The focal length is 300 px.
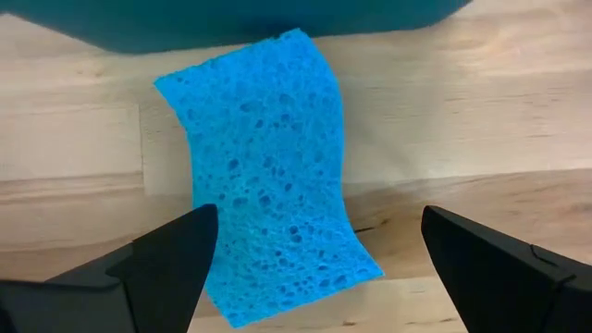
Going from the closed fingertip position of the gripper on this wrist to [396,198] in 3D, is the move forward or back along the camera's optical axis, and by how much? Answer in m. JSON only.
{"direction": "forward", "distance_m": 0.025}

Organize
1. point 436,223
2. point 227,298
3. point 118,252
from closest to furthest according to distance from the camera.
point 118,252, point 436,223, point 227,298

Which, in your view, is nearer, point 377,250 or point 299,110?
point 299,110

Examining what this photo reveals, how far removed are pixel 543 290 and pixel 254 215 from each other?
0.087m

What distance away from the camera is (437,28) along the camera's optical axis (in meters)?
0.134

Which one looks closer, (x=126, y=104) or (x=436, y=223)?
(x=436, y=223)

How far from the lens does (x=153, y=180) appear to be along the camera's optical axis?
0.135m

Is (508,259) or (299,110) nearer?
(508,259)

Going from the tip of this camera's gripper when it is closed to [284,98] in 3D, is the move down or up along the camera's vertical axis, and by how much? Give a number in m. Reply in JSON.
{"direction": "up", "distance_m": 0.046}

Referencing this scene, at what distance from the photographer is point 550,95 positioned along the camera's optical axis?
0.441 ft

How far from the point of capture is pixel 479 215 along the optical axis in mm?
135

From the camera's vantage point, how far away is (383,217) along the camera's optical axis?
135mm

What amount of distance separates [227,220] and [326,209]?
1.54 inches

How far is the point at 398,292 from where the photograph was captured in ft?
0.445

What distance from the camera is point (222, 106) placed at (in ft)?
0.374

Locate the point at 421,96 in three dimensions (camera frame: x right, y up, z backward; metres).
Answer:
(0.056, 0.033, -0.134)

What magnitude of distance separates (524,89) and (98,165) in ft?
0.645

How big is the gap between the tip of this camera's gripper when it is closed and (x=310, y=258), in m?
0.019

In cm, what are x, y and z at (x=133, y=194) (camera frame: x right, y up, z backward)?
(-7.5, -1.2, -13.5)

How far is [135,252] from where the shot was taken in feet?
0.223

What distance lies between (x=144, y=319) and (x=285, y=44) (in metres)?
0.099

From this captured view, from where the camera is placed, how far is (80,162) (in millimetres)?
135

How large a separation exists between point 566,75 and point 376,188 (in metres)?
0.100

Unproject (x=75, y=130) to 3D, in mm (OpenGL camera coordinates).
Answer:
(-101, 17, -135)

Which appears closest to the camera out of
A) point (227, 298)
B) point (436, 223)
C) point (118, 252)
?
point (118, 252)

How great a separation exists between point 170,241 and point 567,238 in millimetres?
167

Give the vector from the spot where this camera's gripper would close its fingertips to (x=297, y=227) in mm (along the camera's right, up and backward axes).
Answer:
(-10, -4, -7)
